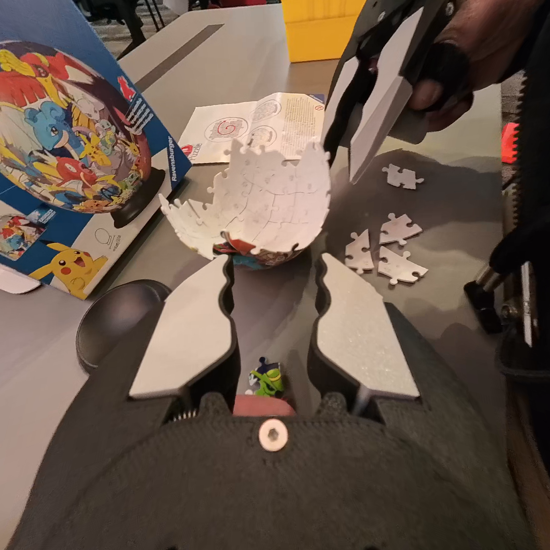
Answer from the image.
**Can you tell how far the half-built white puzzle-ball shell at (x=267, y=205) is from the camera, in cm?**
20.8 centimeters, roughly.

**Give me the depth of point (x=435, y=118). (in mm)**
207 millimeters.

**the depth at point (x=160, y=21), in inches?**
Somewhere near 111.5 inches.

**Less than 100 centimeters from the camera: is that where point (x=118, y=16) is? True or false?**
False.

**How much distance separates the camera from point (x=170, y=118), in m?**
That's 0.378 meters.

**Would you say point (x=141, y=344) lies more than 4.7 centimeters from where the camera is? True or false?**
True.

